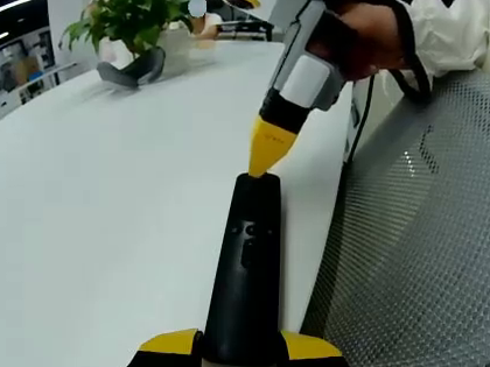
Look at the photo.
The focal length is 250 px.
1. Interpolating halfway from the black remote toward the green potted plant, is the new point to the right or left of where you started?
Left.
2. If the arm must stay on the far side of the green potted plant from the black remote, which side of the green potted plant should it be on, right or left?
Left.
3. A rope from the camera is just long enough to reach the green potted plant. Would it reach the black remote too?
Yes.
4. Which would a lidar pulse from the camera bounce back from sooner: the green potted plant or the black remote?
The black remote.
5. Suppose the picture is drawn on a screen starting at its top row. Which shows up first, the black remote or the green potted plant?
The green potted plant.
